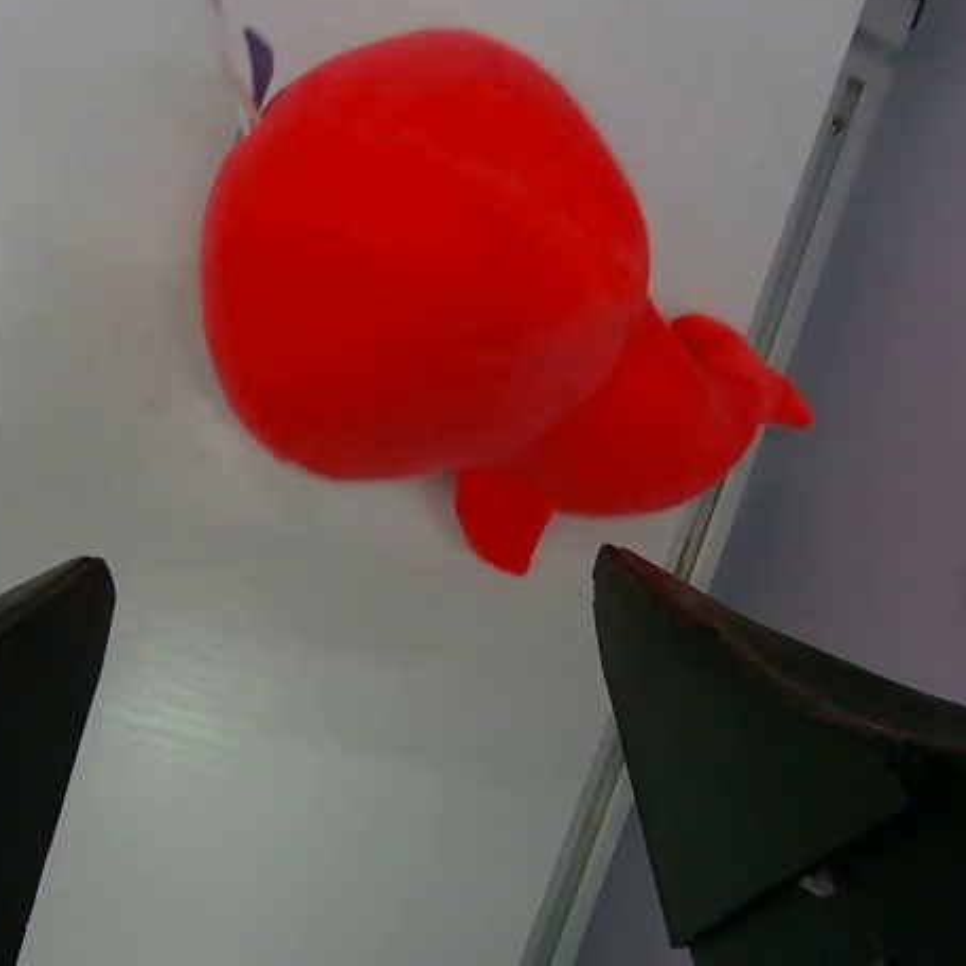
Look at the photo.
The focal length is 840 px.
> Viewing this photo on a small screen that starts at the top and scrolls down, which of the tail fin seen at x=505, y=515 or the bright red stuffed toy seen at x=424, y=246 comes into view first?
The bright red stuffed toy.
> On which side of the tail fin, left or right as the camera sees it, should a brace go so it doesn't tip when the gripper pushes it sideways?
Right.
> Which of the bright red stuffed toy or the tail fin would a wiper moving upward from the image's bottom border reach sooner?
The tail fin.
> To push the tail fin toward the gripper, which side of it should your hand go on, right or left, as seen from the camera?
Right.
